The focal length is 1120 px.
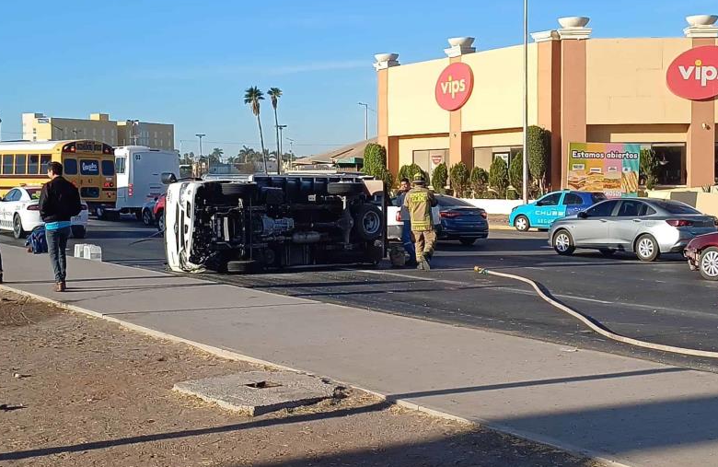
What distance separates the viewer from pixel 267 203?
18.3 meters

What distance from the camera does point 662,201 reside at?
79.7 feet

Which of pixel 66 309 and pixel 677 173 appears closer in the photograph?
pixel 66 309

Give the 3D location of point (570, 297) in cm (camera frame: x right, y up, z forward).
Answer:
(310, -95, 1650)

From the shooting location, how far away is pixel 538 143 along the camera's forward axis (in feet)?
151

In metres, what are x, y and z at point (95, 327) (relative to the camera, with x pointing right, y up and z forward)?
(-2.96, -1.06, 12.63)

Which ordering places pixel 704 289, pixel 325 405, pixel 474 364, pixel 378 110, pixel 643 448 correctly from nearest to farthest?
pixel 643 448 → pixel 325 405 → pixel 474 364 → pixel 704 289 → pixel 378 110

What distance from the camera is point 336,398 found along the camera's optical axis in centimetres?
860

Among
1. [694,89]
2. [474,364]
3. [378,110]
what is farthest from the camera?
[378,110]

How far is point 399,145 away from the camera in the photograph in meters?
58.2

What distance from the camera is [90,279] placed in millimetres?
17623

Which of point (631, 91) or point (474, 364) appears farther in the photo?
point (631, 91)

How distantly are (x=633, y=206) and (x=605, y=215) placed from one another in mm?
646

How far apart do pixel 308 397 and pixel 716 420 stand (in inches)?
115

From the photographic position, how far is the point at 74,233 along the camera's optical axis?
26.9 meters

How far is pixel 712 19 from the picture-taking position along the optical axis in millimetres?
45348

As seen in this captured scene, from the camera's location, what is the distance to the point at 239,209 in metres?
18.2

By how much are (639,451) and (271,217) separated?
1202cm

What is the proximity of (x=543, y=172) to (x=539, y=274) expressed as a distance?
26.5 meters

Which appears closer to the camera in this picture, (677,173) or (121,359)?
(121,359)

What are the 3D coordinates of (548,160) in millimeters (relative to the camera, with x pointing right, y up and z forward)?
(7878, 3026, 46879)

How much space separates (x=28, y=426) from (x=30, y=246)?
51.2ft

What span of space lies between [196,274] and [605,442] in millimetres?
12275
